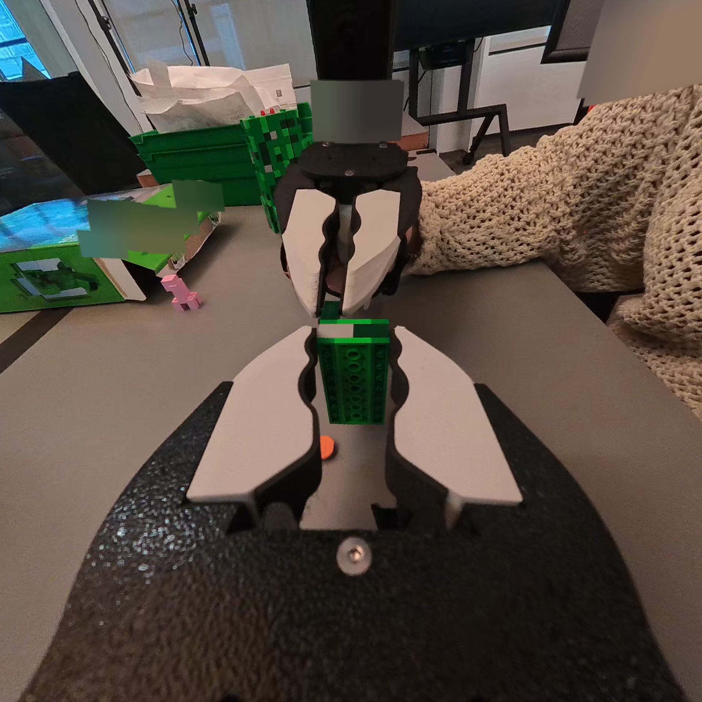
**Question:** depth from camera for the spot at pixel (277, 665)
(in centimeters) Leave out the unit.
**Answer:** 3.9

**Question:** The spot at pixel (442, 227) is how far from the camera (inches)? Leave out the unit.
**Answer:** 11.7

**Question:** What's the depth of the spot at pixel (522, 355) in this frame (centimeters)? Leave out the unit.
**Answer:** 23.1

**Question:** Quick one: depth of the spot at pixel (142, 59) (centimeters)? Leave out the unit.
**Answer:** 301.3

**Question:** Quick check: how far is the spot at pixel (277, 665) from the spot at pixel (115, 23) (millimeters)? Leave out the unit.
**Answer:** 4822

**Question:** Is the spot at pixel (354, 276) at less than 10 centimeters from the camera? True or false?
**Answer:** False

